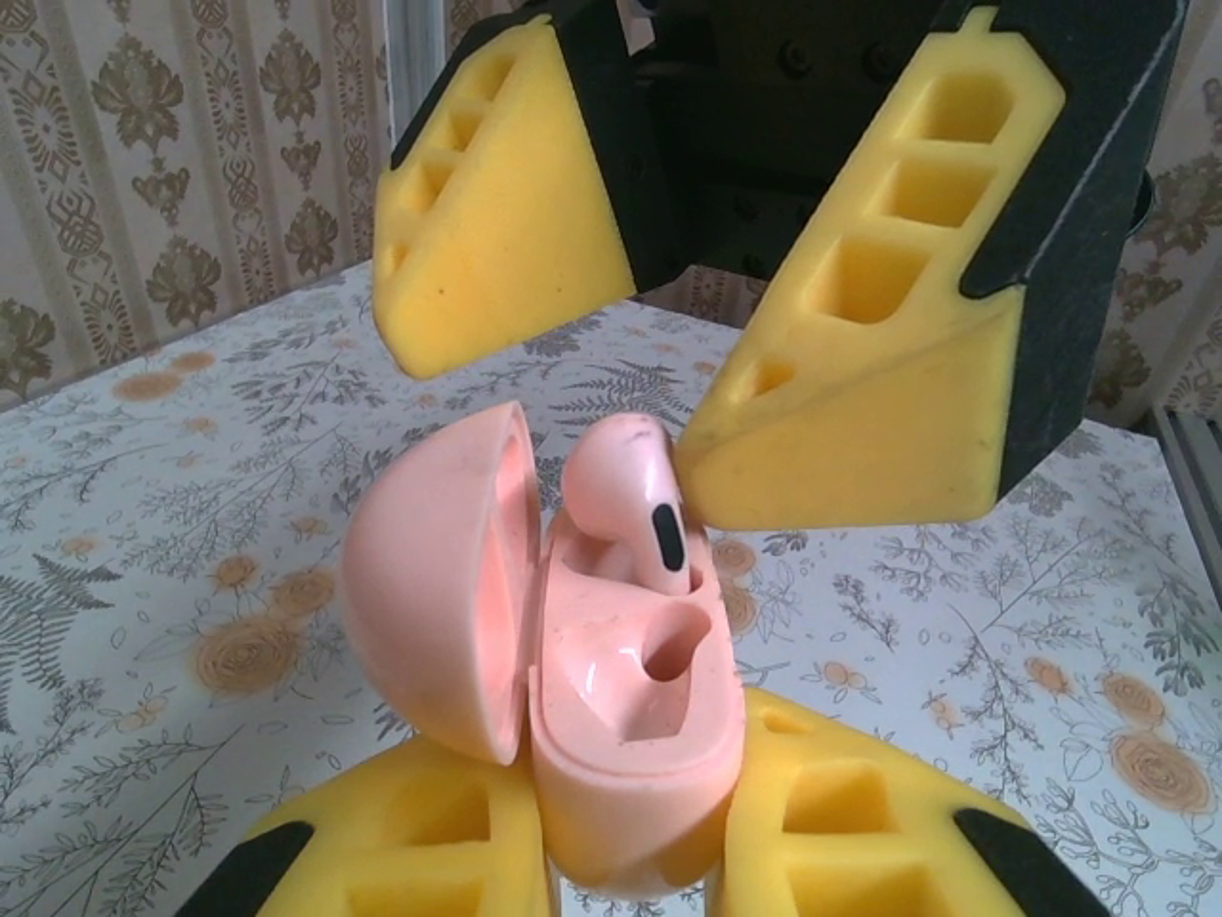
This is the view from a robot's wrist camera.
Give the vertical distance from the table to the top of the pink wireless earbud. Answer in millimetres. It reaches 223 mm.
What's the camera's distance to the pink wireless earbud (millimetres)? Close to 81 mm.
